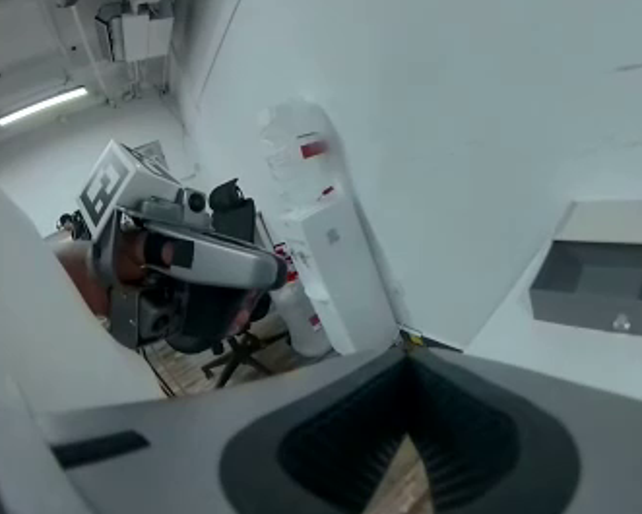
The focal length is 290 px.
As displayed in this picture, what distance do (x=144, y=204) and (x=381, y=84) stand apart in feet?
2.569

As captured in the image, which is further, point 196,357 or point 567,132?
point 196,357

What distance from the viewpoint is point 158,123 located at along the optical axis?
3.895 metres

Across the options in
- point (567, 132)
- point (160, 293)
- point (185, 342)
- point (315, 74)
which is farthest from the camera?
point (185, 342)

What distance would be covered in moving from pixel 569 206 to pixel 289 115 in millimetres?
972

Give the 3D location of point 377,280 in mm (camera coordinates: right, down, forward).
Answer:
(240, 105, 1277)

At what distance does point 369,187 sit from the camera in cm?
105.1

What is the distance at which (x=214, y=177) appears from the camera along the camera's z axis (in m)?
3.332

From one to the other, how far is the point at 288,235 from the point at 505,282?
33.30 inches

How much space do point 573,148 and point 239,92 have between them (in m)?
1.834

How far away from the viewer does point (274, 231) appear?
2265 millimetres

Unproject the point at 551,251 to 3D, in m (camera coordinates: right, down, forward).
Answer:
(0.314, 0.002, 0.325)

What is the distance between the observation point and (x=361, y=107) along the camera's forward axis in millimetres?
886

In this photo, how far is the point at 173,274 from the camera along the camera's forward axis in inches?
8.17

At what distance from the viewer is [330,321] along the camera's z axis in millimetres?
1331

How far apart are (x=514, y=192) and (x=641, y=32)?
0.442 m

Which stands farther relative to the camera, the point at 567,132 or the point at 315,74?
the point at 315,74

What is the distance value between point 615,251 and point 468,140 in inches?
18.23

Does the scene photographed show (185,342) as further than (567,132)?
Yes

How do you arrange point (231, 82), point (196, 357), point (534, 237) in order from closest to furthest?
1. point (534, 237)
2. point (231, 82)
3. point (196, 357)

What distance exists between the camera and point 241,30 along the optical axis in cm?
136.1

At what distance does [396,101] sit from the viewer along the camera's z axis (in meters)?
0.753

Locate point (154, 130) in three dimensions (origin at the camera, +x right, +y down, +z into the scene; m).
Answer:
(-2.440, -1.654, 3.893)
